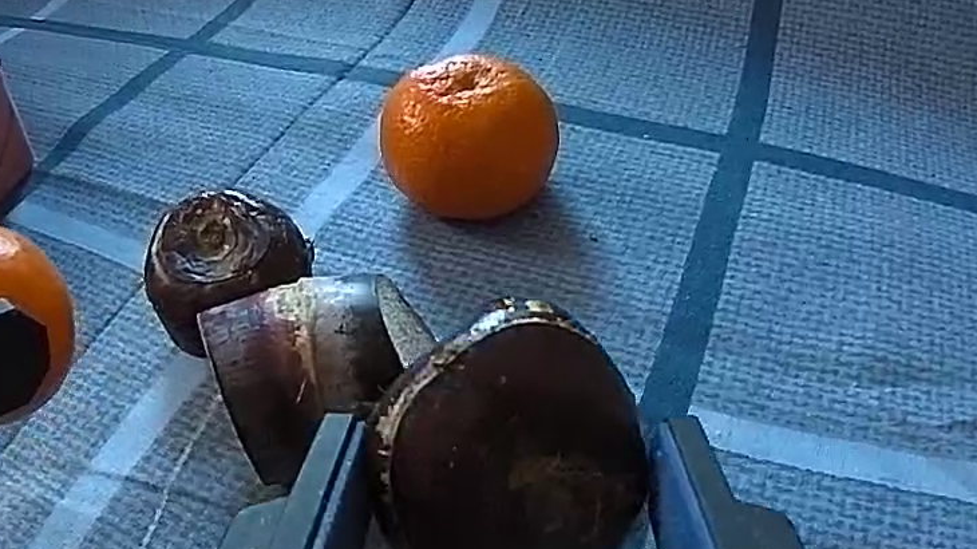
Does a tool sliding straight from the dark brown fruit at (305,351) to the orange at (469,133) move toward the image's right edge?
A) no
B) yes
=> B
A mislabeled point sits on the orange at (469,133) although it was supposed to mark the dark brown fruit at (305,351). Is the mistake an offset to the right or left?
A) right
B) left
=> A
